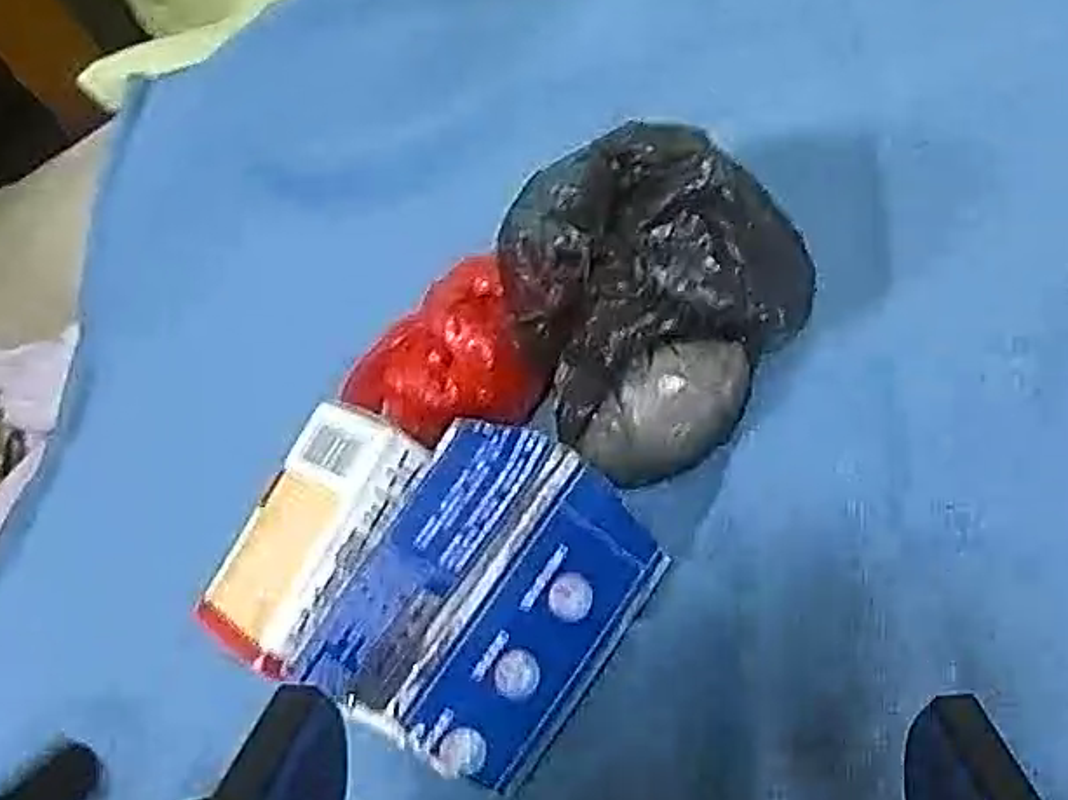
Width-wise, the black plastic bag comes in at 89 mm.
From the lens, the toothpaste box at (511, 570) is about 264 mm away.
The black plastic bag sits 295 mm from the camera.
